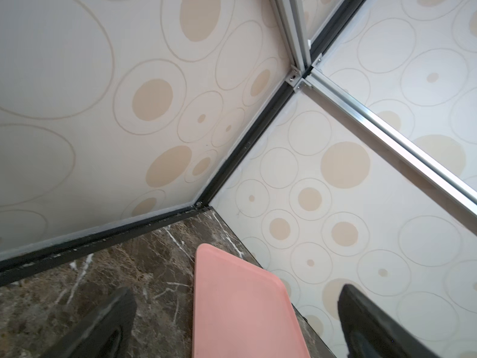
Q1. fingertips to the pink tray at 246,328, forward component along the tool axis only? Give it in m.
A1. 0.160 m.

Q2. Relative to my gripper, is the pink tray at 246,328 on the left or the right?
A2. Right.

